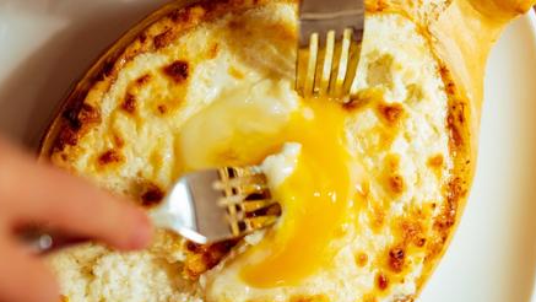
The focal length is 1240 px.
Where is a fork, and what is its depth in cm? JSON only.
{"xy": [200, 209], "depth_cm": 44.8}
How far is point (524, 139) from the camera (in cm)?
52.9
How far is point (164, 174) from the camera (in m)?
0.46
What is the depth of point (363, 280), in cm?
46.5
